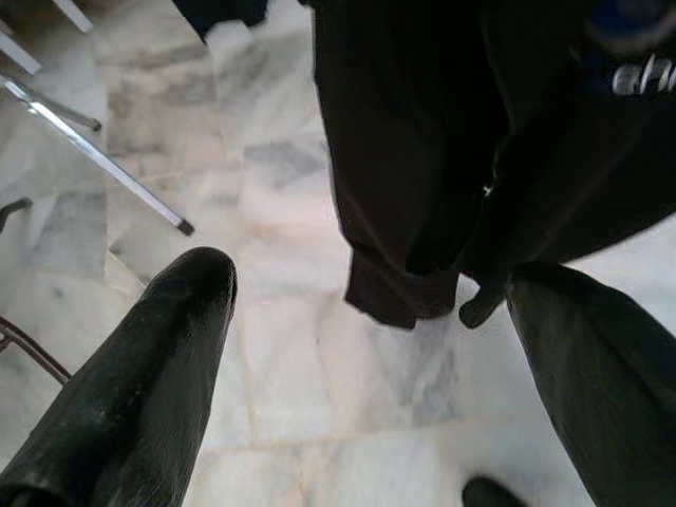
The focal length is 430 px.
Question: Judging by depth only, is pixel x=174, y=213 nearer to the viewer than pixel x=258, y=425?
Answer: Nope.

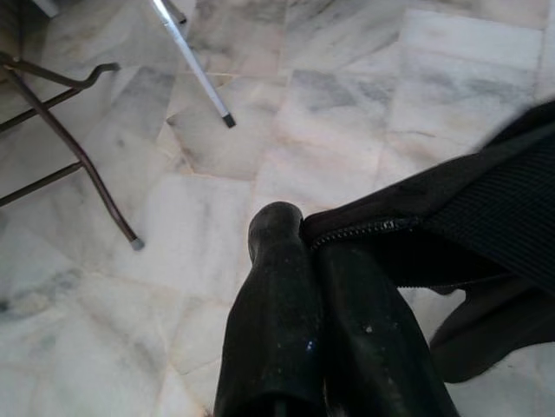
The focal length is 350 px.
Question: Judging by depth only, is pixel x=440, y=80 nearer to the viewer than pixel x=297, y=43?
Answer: Yep.

